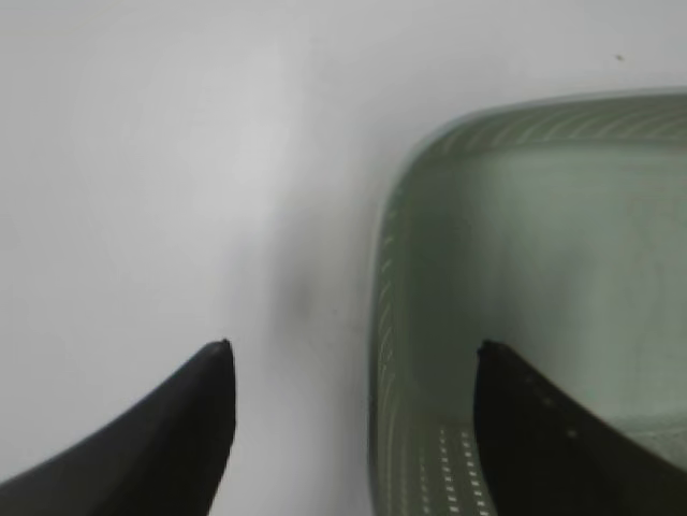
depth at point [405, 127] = 0.22 m
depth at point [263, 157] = 0.22 m
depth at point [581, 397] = 0.24 m
